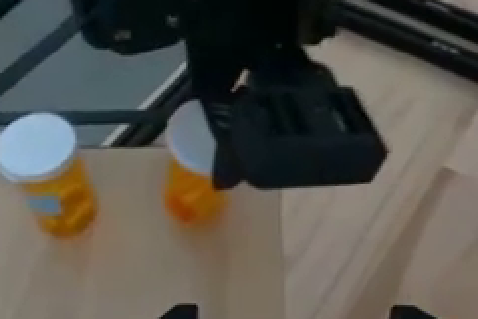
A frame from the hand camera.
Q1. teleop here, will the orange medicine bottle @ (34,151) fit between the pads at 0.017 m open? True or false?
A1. false

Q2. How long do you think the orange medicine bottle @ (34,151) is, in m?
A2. approximately 0.077 m

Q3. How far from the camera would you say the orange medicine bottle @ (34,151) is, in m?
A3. approximately 0.347 m

